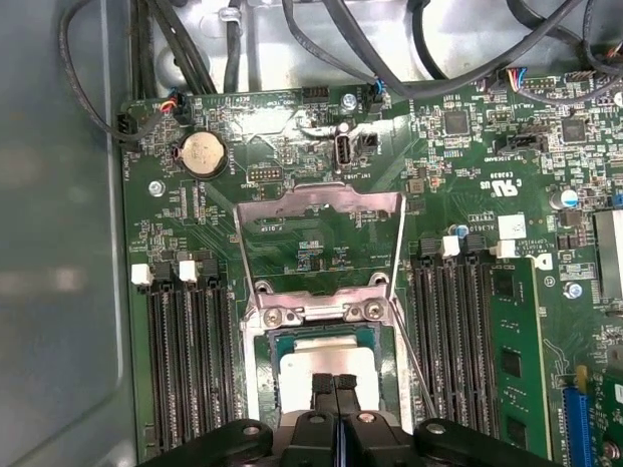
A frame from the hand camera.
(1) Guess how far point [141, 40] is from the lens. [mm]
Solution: 207 mm or so.
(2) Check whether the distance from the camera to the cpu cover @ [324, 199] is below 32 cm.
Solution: Yep.
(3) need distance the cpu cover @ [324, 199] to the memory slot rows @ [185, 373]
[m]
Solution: About 0.102 m.
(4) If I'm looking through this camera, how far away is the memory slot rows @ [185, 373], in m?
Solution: About 0.181 m.
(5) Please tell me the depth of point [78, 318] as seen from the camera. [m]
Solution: I'd say 0.148 m.
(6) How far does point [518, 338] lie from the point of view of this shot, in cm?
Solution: Roughly 16.5 cm.
